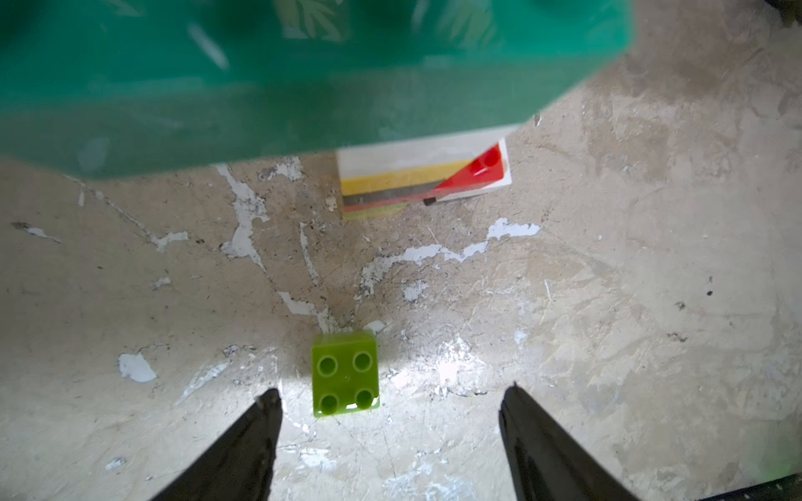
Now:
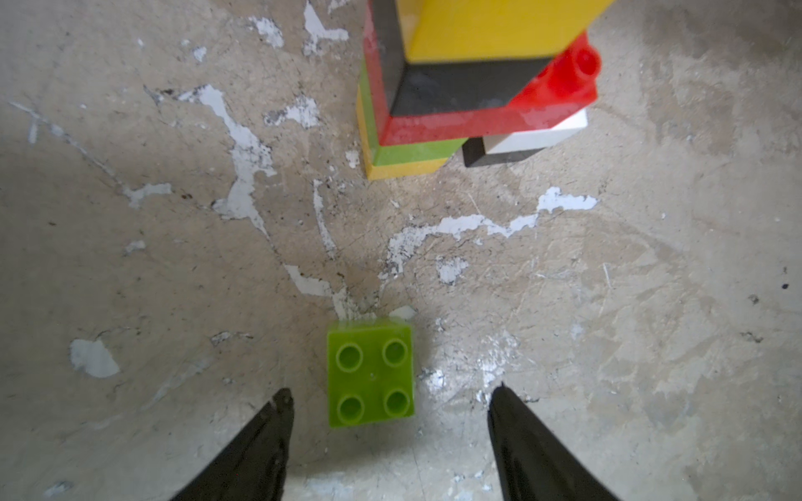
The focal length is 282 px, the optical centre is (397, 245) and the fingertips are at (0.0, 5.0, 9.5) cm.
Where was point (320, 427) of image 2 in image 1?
[309, 416]
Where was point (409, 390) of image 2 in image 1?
[375, 388]
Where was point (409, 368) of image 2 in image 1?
[375, 372]
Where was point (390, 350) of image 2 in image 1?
[358, 360]
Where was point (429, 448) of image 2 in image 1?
[396, 431]
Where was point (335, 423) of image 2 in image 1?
[318, 415]
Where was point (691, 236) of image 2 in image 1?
[625, 254]
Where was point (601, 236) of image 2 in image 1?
[543, 257]
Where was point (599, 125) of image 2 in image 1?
[543, 162]
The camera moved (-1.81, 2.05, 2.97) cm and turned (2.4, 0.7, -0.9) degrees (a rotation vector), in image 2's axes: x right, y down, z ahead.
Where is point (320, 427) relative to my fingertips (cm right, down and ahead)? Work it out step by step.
Same point in image 1: (309, 416)
Lens distortion: small
Corrected for the turn = (309, 416) rotated by (-2.4, -0.7, 0.9) degrees = (300, 432)
Disparity in x = 300 − 320 = -20 px
Pixels from centre = 300 − 397 = -97 px
Depth = (focal length × move right − pixels from centre × move ahead) / disparity = (282 × (-1.81) − (-97) × 2.97) / (-20) = (-510.42 − (-288.09)) / (-20) = -222.33 / (-20) = 11.1 cm
Right of the camera ≈ -3.1 cm
Down from the camera ≈ 6.7 cm
Offset = (right, down, depth) − fingertips = (-3.1, 6.7, 11.1) − (0.0, 5.0, 9.5) = (-3.1, 1.7, 1.6) cm
Between the fingers? no
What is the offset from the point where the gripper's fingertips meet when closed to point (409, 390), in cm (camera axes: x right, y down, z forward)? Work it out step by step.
Same point in image 1: (375, 388)
Lens distortion: small
Corrected for the turn = (375, 388) rotated by (-2.4, -0.7, 0.9) degrees = (369, 403)
Disparity in x = 369 − 409 = -40 px
Pixels from centre = 369 − 397 = -28 px
Depth = (focal length × move right − pixels from centre × move ahead) / disparity = (282 × (-1.81) − (-28) × 2.97) / (-40) = (-510.42 − (-83.16)) / (-40) = -427.26 / (-40) = 10.7 cm
Right of the camera ≈ 0.5 cm
Down from the camera ≈ 5.1 cm
Offset = (right, down, depth) − fingertips = (0.5, 5.1, 10.7) − (0.0, 5.0, 9.5) = (0.5, 0.1, 1.2) cm
Between the fingers? maybe
